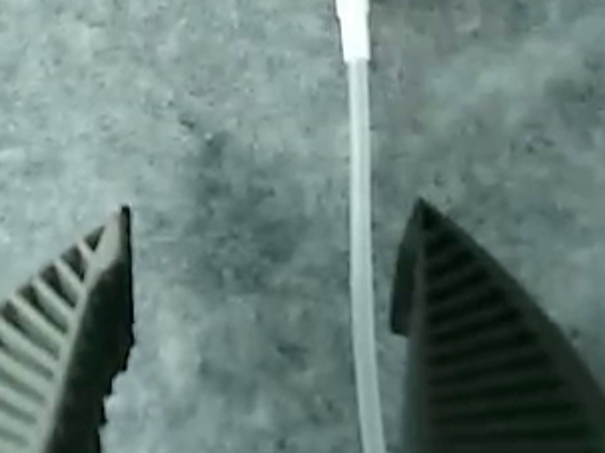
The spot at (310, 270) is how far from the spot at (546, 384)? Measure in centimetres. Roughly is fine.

5 centimetres

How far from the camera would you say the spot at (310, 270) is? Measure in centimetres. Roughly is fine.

15 centimetres

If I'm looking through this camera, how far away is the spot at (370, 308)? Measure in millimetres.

138 millimetres

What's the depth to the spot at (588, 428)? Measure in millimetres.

92 millimetres

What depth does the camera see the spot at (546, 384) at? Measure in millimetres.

98 millimetres

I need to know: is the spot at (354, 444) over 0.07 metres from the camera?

Yep

